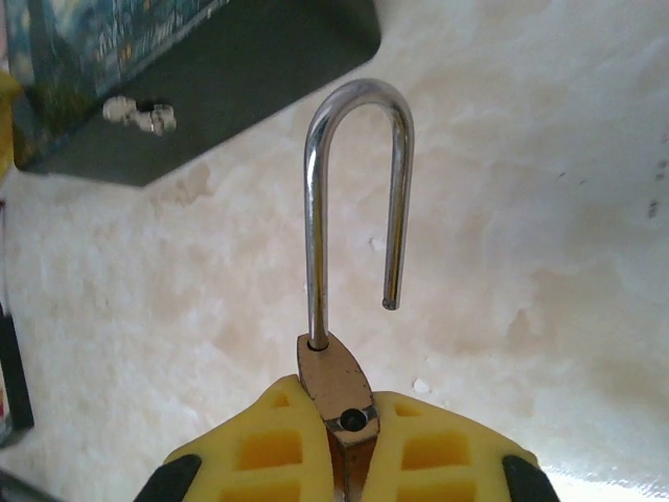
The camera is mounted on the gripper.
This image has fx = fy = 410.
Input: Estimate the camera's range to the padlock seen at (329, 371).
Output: 9.0 cm.
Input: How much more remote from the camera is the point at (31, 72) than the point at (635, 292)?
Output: 11.1 cm.
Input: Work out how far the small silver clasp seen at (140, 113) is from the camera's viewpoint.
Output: 22.0 cm.
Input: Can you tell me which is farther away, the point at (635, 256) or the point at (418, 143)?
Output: The point at (418, 143).
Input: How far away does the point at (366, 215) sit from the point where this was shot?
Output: 21.8 cm.
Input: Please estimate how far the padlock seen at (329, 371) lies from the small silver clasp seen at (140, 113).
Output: 19.5 cm.
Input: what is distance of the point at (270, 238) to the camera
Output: 25.7 cm.
